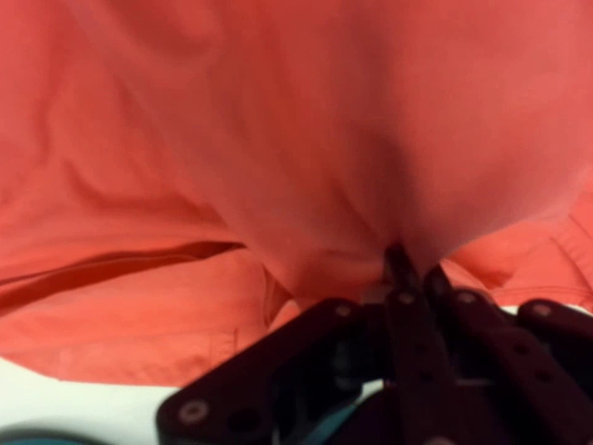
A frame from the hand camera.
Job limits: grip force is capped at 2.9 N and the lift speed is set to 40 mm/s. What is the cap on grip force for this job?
2.9 N
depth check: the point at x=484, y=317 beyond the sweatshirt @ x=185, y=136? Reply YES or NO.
NO
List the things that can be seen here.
A reddish-orange cloth item, a dark gripper, a pale surface and part of something blue-green.
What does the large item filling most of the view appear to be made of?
It appears to be made of soft woven fabric.
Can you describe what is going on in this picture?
A dark mechanical gripper at the bottom of the view is pinching a piece of reddish-orange cloth. The cloth is pulled up into folds and fills most of the picture. A pale surface shows below it, with a bit of something blue-green in the lower left corner.
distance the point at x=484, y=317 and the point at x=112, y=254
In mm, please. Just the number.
154
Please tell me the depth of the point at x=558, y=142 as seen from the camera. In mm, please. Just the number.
149
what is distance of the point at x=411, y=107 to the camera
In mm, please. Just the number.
133
